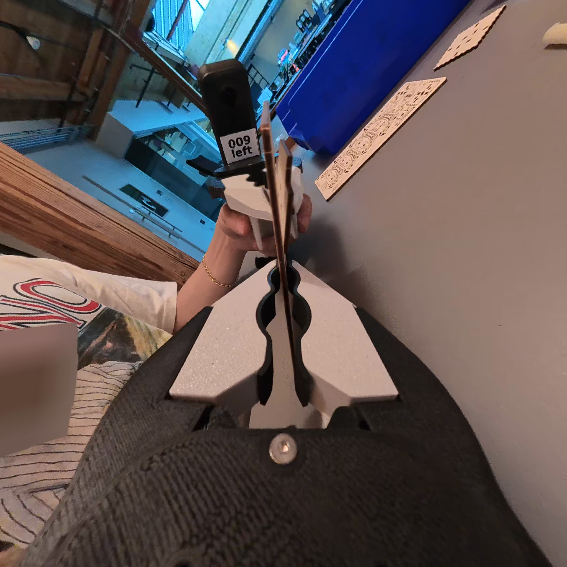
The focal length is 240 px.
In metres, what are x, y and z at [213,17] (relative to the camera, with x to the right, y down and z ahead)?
(-1.384, -5.271, 4.715)

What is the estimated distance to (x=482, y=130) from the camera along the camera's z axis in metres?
0.173

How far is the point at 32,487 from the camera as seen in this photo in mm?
199

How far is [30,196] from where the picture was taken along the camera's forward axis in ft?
2.264

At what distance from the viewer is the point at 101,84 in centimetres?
397.2

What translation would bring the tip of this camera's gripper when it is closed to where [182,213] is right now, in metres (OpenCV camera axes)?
(-2.116, -1.447, 4.825)

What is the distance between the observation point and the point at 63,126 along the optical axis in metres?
3.855

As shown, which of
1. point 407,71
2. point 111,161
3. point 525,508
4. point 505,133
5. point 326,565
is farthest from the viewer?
point 111,161

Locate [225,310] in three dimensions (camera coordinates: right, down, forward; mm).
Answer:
(-23, 10, 93)

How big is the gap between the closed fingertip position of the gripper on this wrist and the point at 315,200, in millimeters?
225

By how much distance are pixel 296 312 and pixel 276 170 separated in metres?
0.068

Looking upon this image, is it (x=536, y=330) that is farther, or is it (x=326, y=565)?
(x=536, y=330)

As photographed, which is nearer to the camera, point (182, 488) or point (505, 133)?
point (182, 488)

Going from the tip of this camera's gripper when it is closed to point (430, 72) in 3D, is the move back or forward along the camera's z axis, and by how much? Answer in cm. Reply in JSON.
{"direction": "forward", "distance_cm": 12.9}

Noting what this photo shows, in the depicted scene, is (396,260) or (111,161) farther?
(111,161)

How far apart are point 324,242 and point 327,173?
155 mm

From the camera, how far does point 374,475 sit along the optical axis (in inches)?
1.81

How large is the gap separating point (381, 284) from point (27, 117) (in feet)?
18.055

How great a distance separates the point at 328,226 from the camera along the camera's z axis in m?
0.275

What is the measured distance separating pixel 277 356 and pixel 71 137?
18.740ft

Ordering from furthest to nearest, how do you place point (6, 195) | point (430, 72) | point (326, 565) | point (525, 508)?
point (6, 195), point (430, 72), point (525, 508), point (326, 565)

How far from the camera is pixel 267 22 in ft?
15.729

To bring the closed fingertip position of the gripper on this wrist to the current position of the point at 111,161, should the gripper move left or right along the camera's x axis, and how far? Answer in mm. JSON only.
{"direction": "left", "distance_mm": 3187}

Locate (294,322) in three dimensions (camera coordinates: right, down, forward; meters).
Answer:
(0.010, 0.036, 0.221)

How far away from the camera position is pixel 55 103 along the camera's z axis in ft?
12.077

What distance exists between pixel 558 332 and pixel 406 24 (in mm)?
409

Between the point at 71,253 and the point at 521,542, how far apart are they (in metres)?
1.059
